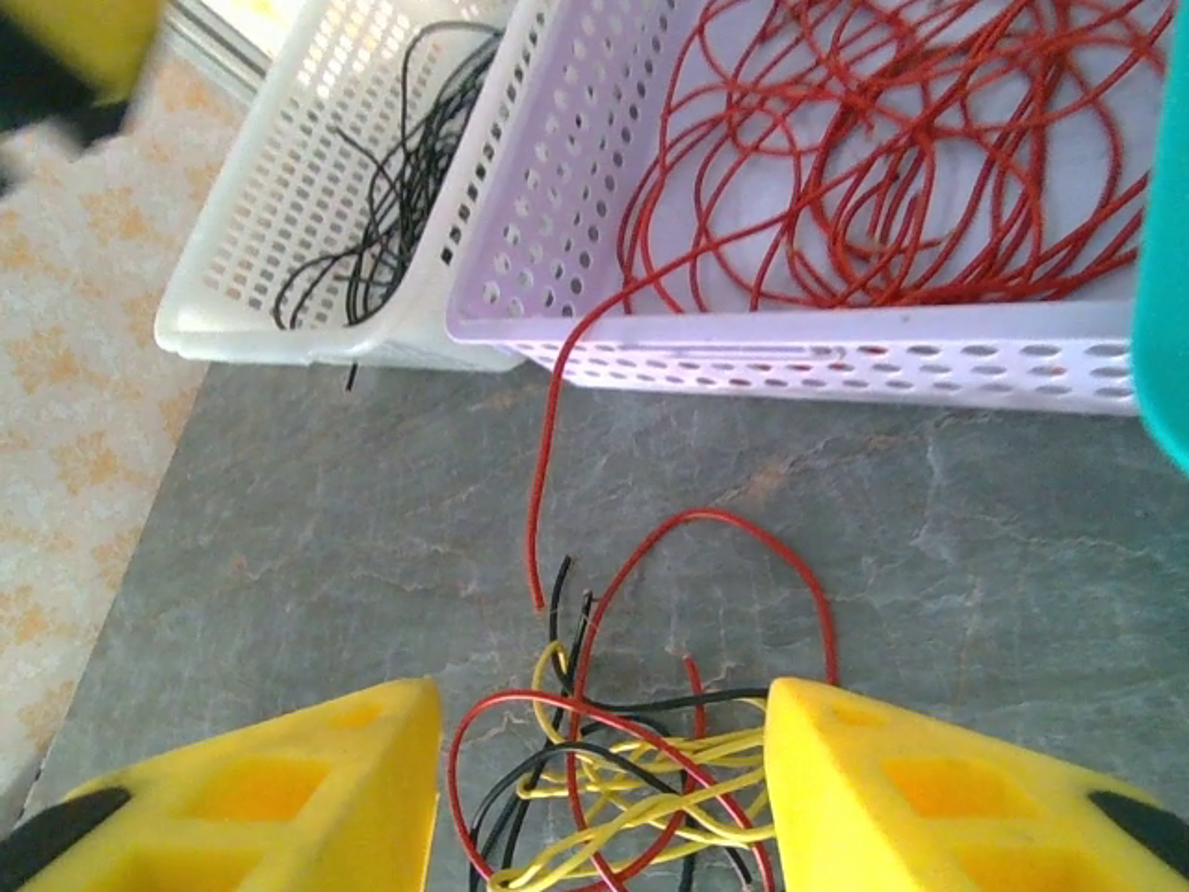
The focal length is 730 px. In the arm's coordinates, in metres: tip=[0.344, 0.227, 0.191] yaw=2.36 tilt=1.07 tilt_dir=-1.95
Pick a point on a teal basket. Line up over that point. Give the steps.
Teal basket: at (1162, 296)
Spot straight below the gripper: (936, 772)
Error right in the image ≈ 0.080 m
Error up in the image ≈ 0.073 m
Image right, in the arm's axes = (cos(yaw), sin(yaw)) = (cos(2.36), sin(2.36)) = (-0.710, 0.704)
Image up, in the arm's axes = (-sin(yaw), cos(yaw)) = (-0.704, -0.710)
Move = error right · image right + error up · image up = 0.080 · (-0.710, 0.704) + 0.073 · (-0.704, -0.710) = (-0.108, 0.004) m
New position = tip + move = (0.344, 0.227) + (-0.108, 0.004) = (0.236, 0.231) m
Length of the move = √((-0.108)² + 0.004²) = 0.108 m
Lined up before moving (within 0.02 m)? 0.108 ≥ 0.02, so no
